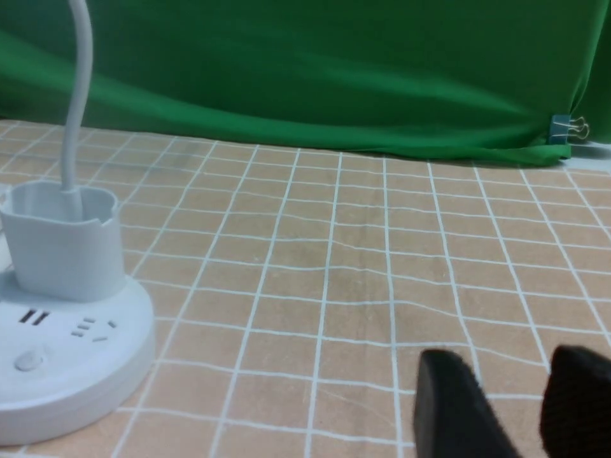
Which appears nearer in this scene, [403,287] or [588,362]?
[588,362]

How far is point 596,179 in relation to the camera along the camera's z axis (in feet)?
2.017

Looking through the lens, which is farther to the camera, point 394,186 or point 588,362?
point 394,186

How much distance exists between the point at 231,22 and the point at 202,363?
39.2 cm

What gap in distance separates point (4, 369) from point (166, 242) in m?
0.181

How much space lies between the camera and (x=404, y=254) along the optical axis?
1.534 feet

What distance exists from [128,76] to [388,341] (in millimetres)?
445

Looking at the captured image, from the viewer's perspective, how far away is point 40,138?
0.622 m

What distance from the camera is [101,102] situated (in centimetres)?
65.2

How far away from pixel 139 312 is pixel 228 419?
8.5cm

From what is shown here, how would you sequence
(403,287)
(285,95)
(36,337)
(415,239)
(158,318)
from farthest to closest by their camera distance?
(285,95) → (415,239) → (403,287) → (158,318) → (36,337)

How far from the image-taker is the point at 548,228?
0.520 meters

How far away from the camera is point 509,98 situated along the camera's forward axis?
628 mm

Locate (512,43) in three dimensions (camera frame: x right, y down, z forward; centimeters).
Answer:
(21.0, -18.8, 59.7)

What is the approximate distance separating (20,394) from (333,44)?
18.01 inches

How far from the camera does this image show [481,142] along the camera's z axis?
2.121 ft

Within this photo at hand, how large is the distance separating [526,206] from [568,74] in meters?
0.162

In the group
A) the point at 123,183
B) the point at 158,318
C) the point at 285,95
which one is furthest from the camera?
the point at 285,95

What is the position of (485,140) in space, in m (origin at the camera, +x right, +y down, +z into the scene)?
(0.199, -0.098, 0.646)

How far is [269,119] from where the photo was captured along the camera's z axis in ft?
2.161

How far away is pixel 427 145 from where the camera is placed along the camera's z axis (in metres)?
0.647

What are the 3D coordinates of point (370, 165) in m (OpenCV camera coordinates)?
(0.069, -0.068, 0.617)

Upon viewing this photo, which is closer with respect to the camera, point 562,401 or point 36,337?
point 562,401
